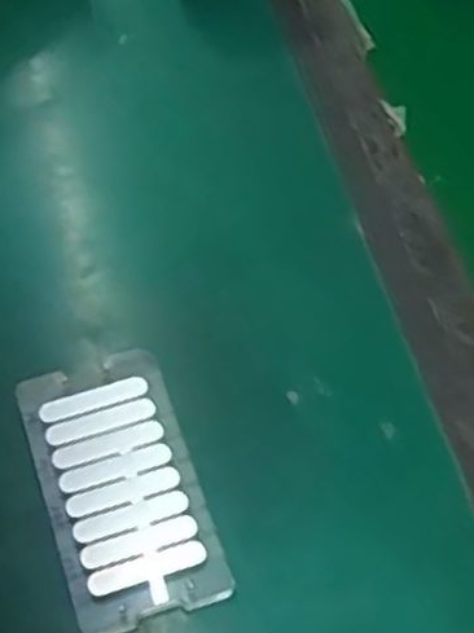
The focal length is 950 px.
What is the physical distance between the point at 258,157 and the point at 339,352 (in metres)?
0.12

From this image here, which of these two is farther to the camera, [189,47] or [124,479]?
[189,47]

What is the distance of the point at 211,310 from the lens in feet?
1.57

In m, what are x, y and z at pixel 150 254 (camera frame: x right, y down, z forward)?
(-0.045, -0.032, 0.489)

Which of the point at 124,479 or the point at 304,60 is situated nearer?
the point at 124,479

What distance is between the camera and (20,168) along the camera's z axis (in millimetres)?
518

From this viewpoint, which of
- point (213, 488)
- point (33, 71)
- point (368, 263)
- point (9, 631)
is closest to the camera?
point (9, 631)

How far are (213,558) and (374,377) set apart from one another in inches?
4.71

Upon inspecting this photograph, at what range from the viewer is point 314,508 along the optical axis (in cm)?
42.4

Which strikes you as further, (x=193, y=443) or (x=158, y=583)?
(x=193, y=443)

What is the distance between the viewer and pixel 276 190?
516mm

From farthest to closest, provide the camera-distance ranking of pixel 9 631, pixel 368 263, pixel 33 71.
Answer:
pixel 33 71 → pixel 368 263 → pixel 9 631

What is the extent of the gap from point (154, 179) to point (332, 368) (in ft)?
0.46

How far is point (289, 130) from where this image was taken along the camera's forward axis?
1.761 ft

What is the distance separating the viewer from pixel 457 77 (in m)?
0.73

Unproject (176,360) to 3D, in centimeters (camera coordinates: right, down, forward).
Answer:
(-3.0, 2.2, 46.7)

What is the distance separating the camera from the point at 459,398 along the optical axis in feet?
1.49

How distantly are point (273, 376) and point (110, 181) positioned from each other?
0.466 ft

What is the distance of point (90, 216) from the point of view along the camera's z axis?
49.9cm

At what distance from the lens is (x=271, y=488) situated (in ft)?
1.41

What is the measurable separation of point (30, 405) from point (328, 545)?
5.86 inches

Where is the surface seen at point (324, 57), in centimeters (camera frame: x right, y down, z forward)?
(5.1, -15.2, 56.9)
